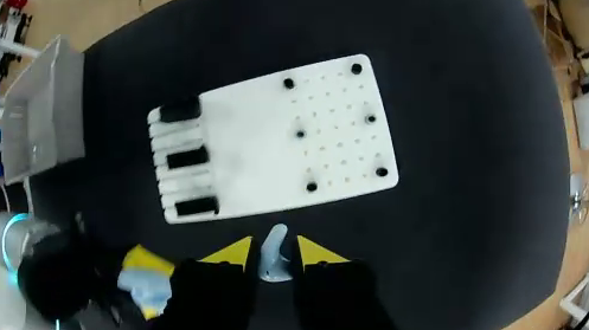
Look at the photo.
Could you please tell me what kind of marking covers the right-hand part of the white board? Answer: Rows of small dots or holes
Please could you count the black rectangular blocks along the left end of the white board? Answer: Three
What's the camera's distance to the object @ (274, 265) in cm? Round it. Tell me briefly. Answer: About 10cm.
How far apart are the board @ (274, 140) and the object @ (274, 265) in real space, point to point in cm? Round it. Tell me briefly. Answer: roughly 20cm
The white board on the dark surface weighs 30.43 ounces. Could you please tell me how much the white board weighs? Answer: The white board weighs 30.43 ounces.
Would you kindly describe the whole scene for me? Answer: A white board with black pieces on it rests on a dark surface with rounded edges. Yellow-tipped gripper fingers reach in from the bottom around a pale bluish-grey object, and another yellow-tipped shape is blurred at the lower left. A pale bin sits at the left edge, with wood-coloured areas visible around the dark surface.
